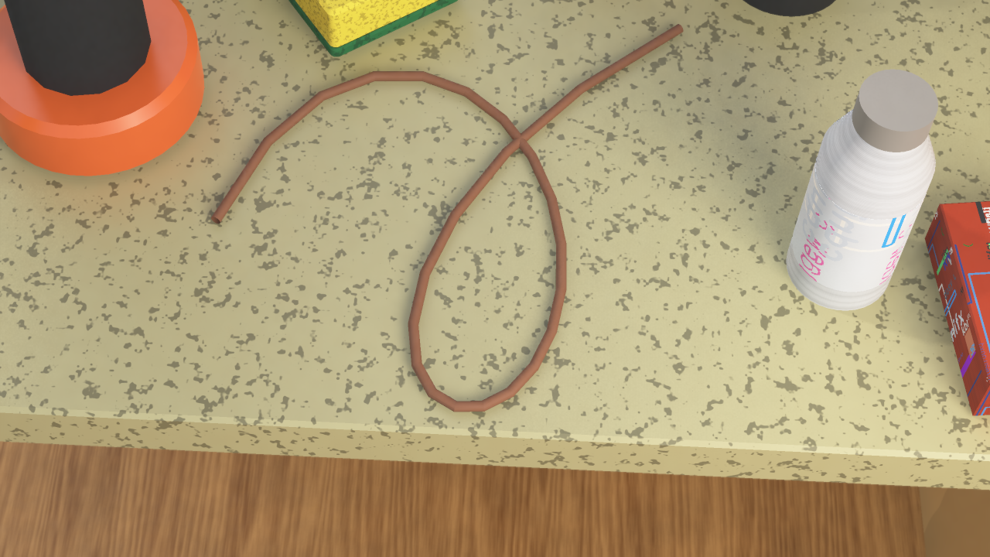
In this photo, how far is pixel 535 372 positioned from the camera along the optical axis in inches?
28.17

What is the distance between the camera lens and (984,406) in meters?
0.70

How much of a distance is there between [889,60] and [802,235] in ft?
0.46

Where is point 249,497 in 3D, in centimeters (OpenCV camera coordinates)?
(-21.1, 18.8, 148.6)

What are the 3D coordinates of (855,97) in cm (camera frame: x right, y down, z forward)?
(16.8, -8.4, 80.2)

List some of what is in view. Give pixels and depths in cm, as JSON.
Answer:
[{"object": "bottle", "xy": [865, 193], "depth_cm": 67.0}]

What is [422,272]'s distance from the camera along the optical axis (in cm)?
73.7

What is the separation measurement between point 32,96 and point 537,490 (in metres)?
0.83

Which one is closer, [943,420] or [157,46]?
[943,420]

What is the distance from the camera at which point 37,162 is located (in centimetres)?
75.9

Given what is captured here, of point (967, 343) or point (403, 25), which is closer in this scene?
point (967, 343)

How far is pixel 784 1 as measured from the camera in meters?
0.82

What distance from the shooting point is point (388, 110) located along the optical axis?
789 mm

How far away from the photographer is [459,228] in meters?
0.76

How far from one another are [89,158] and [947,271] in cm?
37.2

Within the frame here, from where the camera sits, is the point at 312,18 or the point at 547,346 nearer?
the point at 547,346

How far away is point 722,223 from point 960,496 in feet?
2.31

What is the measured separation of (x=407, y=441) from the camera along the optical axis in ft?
2.33
